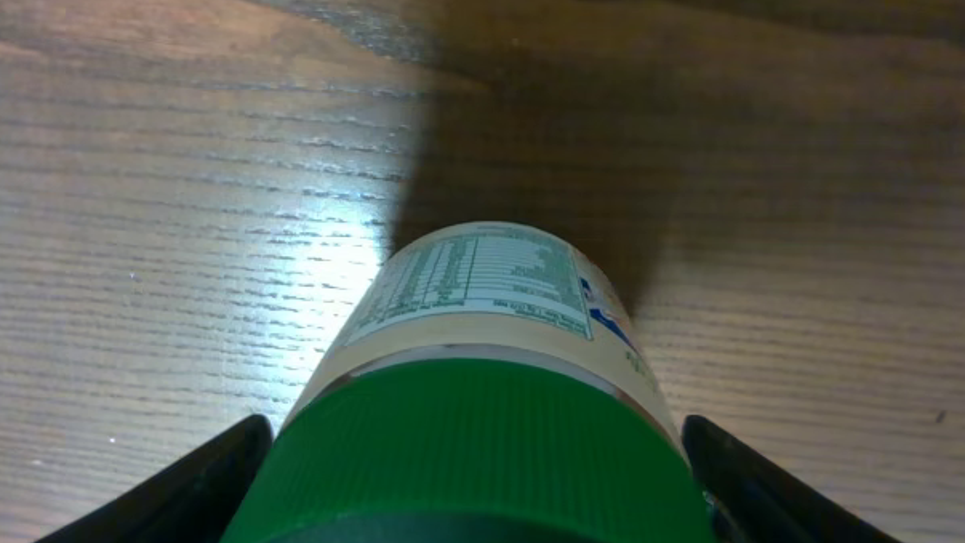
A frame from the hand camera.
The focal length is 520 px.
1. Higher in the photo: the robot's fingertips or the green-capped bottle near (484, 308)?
the green-capped bottle near (484, 308)
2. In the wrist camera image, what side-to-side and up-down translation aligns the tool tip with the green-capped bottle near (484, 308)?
2 millimeters right and 34 millimeters up
